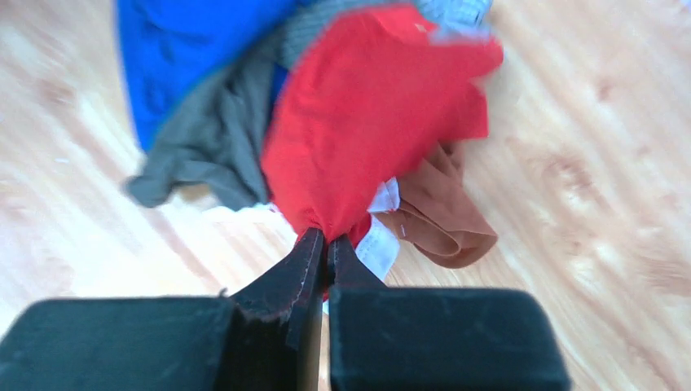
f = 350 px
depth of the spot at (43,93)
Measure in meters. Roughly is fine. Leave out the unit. 0.30
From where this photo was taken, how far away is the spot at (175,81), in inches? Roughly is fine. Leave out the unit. 9
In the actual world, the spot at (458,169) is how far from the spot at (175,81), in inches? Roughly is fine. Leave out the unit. 8
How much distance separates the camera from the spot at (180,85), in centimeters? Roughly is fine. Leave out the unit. 23
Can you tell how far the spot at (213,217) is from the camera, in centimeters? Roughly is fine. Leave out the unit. 29
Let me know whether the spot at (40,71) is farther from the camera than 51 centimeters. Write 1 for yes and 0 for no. 0
